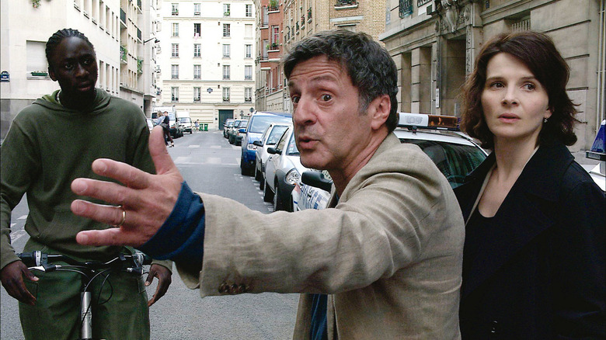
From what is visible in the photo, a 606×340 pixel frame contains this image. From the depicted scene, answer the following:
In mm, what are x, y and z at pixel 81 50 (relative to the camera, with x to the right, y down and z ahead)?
(-986, -532, 2812)

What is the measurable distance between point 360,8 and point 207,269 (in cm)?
3521

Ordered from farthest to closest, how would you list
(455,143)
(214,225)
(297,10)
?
1. (297,10)
2. (455,143)
3. (214,225)

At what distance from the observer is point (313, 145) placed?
1.75 metres

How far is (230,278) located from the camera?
1.18m

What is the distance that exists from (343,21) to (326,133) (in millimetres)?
34898

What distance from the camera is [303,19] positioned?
44.3 meters

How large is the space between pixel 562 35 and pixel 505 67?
11.0m

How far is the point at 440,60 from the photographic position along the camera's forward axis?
18.5 metres

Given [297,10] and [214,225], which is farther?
[297,10]

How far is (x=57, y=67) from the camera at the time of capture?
9.21 ft

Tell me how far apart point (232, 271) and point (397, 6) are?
23.2m

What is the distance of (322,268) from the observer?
122 centimetres

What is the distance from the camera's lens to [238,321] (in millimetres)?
5723

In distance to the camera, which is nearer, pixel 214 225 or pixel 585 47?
pixel 214 225

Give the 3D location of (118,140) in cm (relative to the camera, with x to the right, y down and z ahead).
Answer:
(-83, -13, 283)

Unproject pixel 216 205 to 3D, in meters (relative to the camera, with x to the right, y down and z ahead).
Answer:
(-0.16, 0.07, 1.16)

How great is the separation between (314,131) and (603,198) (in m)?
0.88

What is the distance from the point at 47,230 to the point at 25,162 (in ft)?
1.02

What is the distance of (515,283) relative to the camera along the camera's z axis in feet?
6.15

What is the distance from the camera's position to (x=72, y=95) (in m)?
2.78

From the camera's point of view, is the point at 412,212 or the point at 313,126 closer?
the point at 412,212

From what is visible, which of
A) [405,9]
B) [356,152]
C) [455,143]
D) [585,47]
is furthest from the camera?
[405,9]
